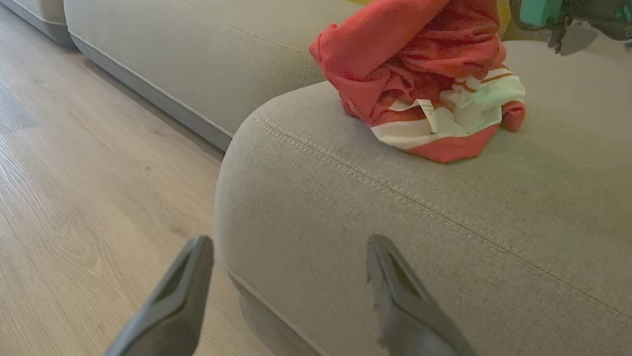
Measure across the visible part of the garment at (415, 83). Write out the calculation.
Physical size ≈ 14.0 cm
Opposite edges: (358, 118), (496, 35)
Size in pixels = √((496 - 358)² + (118 - 35)²) = 161 px
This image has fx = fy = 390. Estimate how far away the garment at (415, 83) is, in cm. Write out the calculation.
Depth = focal length × physical size / size in pixels = 390 × 14.0 / 161 = 33.9 cm
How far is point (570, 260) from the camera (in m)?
0.29
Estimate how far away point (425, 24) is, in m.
0.33
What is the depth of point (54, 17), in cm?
141.8
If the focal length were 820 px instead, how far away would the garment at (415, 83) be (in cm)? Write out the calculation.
Depth = focal length × physical size / size in pixels = 820 × 14.0 / 161 = 71.3 cm
